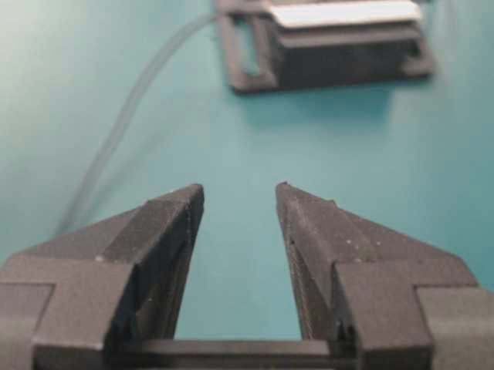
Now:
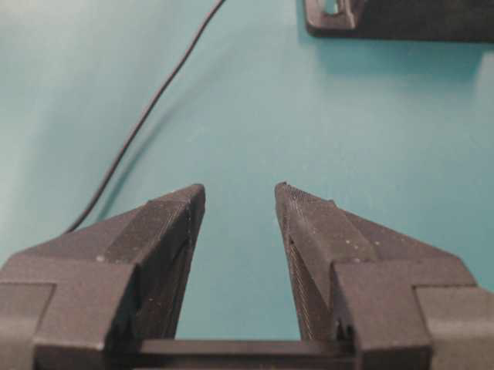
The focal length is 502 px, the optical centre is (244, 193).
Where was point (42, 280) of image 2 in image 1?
on the gripper
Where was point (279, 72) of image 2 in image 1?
[212, 131]
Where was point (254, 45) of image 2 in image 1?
[185, 108]
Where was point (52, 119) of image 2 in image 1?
out of view
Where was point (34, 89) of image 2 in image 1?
out of view
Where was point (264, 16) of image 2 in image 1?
[191, 81]
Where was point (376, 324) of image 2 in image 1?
on the gripper
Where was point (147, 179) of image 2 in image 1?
hidden
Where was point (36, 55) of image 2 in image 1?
out of view
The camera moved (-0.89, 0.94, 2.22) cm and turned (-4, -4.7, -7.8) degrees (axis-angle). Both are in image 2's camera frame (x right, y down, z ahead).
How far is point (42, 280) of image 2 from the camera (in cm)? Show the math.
In image 1: it moves with the camera, so can't triangulate
Depth ≈ 7.7 cm
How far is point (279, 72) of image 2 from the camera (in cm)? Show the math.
In image 1: (212, 131)
Lens distortion: small
Without the rotation = (212, 131) rotated by (4, 4.7, 7.8) degrees = (264, 94)
Shift in y = 94 - 72 = 22 px
Pixels from centre = 94 - 193 = -99 px
Depth = (focal length × move down - pixels from centre × move ahead) / shift = (502 × 0.94 - (-99) × 2.22) / 22 = (471.88 - (-219.78)) / 22 = 691.66 / 22 = 31.4 cm
